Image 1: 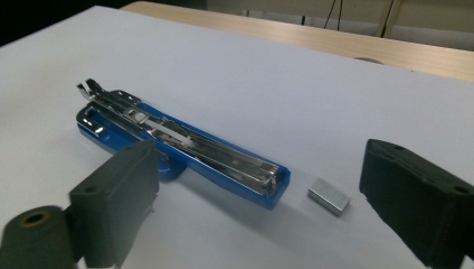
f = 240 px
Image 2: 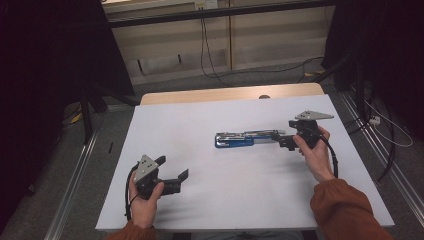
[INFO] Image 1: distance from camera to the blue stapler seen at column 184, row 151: 16 cm.
